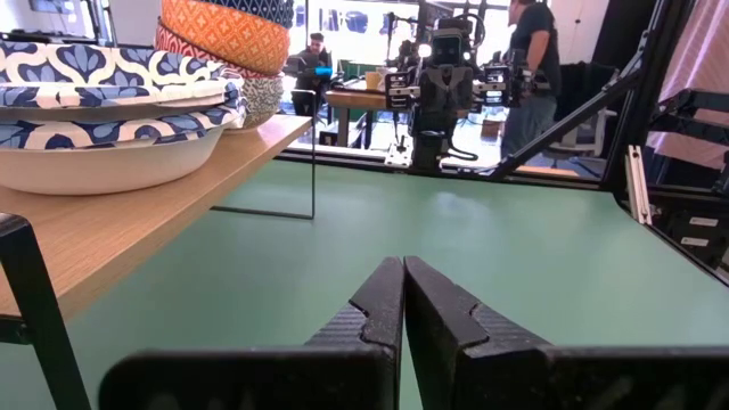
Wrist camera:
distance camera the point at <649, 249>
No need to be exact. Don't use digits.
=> Fifty-seven centimetres.
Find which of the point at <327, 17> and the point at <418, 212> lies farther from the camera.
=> The point at <327, 17>.
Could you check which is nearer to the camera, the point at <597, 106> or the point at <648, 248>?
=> The point at <648, 248>.
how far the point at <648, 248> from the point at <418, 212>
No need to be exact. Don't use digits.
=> Thirty-seven centimetres.
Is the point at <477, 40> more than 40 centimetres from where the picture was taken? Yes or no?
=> Yes.
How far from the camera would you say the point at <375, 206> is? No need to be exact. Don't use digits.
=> Sixty-seven centimetres.
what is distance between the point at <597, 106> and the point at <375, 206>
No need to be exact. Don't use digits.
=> Forty-seven centimetres.
